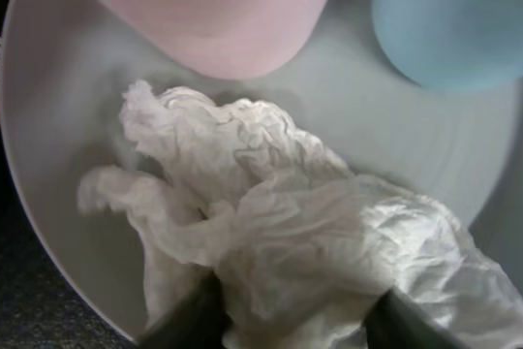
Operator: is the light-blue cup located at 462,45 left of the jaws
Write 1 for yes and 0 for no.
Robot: 0
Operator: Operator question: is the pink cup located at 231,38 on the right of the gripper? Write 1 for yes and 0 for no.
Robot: 0
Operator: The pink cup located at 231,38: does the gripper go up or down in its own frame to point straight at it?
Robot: It's up in the gripper's frame.
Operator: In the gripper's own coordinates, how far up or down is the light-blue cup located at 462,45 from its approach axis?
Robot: Move 0.067 metres up.
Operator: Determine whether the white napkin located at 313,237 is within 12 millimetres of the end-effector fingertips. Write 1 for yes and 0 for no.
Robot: 0
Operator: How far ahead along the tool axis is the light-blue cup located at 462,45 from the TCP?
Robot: Around 0.017 metres forward.
